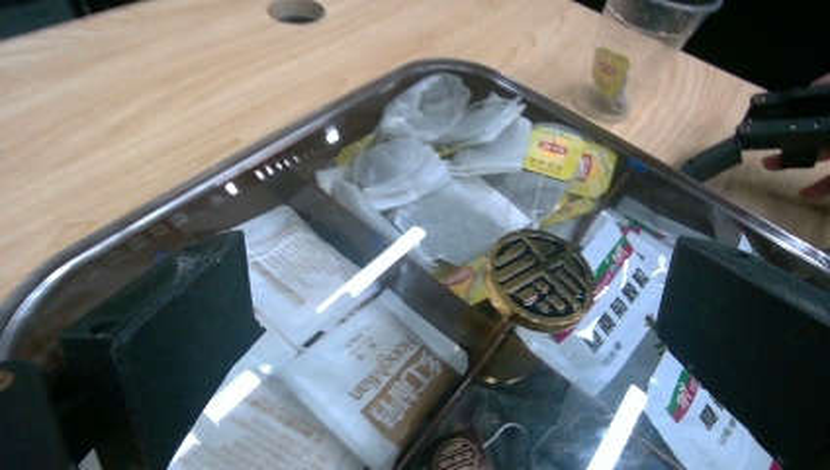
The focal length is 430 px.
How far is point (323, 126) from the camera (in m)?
0.20
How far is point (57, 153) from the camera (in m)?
0.25
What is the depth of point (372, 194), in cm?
18.2
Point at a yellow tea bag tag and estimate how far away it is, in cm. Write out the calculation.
Location: (554, 151)
Endpoints: (530, 146), (579, 160)
Apparent span = sqrt((579 - 530)**2 + (160 - 146)**2) = 51 px
Physical span ~ 2.5 cm
Depth = focal length * physical span / apparent span = 430 * 2.5 / 51 = 21.1 cm
